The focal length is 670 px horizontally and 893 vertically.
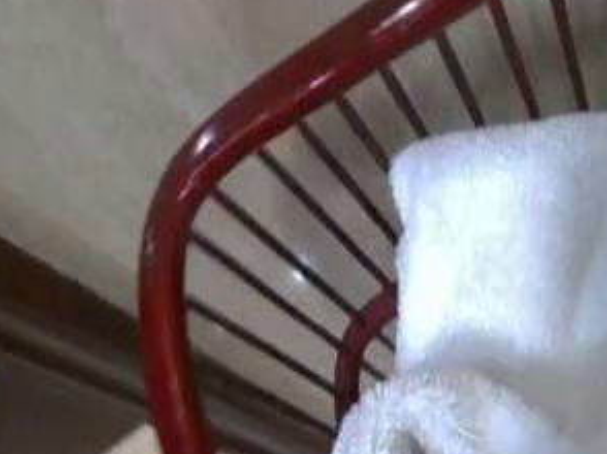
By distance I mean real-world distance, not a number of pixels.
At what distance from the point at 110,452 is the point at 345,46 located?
0.58 m

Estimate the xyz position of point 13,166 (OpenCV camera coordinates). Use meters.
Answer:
(-0.114, -0.017, 0.280)

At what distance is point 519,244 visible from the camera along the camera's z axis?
0.722ft

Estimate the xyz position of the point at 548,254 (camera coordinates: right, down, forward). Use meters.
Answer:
(0.080, 0.007, 0.216)

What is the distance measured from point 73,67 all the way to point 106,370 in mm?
144

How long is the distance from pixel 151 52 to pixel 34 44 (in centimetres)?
4.1

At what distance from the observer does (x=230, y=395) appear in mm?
454

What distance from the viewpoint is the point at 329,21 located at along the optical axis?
0.28m

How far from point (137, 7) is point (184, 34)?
0.065 ft

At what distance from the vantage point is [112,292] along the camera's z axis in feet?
1.15

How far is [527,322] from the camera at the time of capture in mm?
214

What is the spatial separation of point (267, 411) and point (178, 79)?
257 millimetres

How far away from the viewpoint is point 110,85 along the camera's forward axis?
27.0cm

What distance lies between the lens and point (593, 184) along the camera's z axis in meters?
0.22

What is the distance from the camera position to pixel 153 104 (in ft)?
0.93

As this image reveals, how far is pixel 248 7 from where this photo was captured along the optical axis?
266mm

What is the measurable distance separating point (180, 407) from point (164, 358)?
0.045ft

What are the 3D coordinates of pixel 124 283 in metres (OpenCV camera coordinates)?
(-0.090, 0.022, 0.350)
